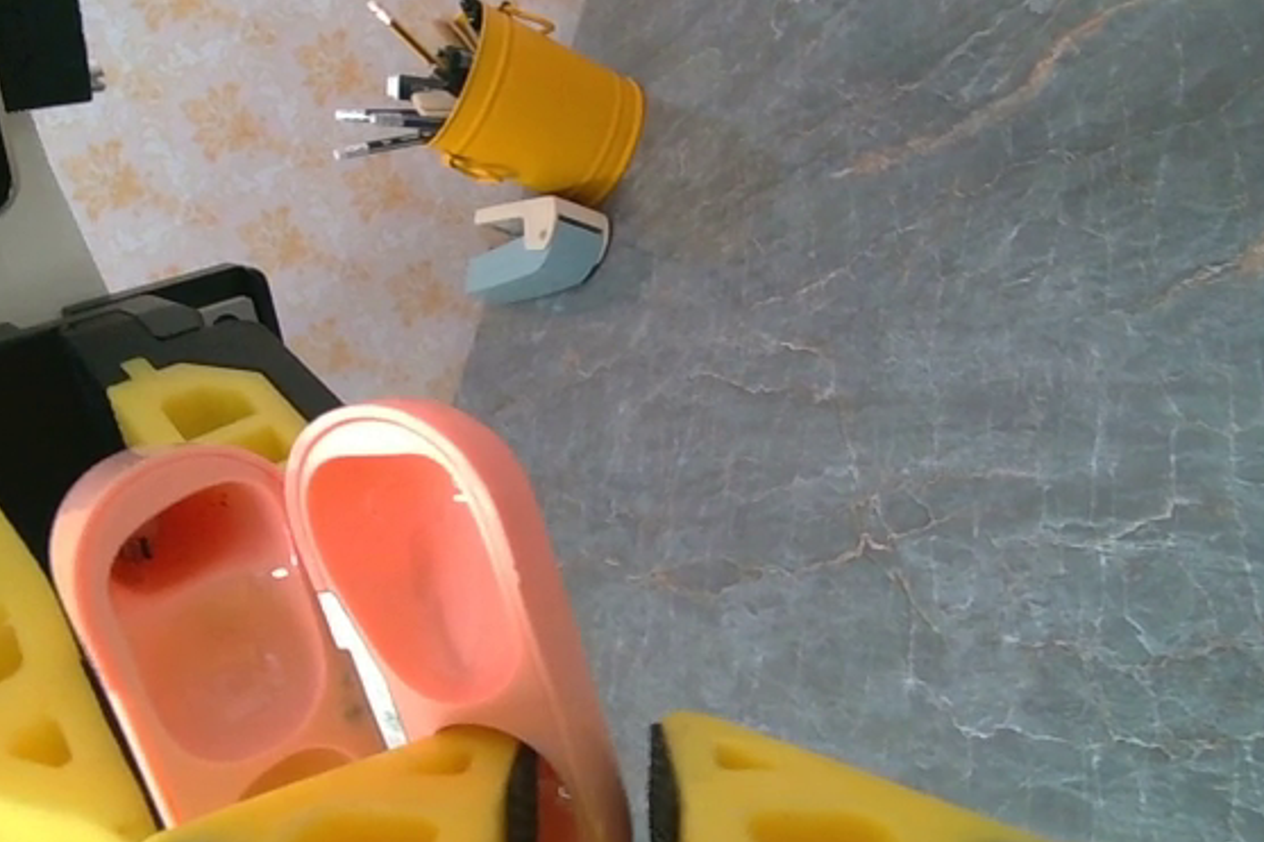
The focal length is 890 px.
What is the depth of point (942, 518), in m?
0.301
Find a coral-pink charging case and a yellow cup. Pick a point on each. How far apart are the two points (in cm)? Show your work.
Coral-pink charging case: pixel (196, 561), depth ≈ 9.9 cm
Yellow cup: pixel (543, 119), depth ≈ 53.2 cm
Difference in the image plane ≈ 19.7 cm
Depth difference = 53.2 - 9.9 = 43.3 cm
Total distance = √(difference in the image plane² + depth difference²) = √(19.7² + 43.3²) = 47.6 cm
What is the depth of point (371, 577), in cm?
9.1
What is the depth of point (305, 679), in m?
0.099
